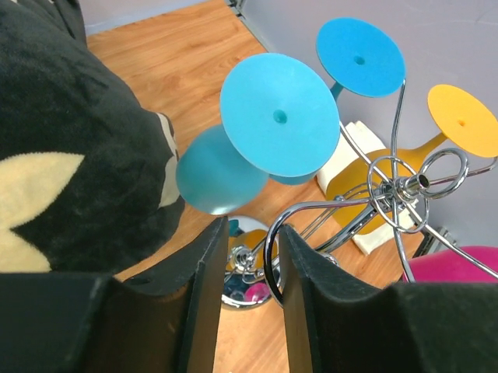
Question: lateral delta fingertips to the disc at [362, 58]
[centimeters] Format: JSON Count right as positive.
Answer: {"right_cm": 8.0}

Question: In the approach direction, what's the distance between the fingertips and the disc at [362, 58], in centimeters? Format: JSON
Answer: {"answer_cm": 14.3}

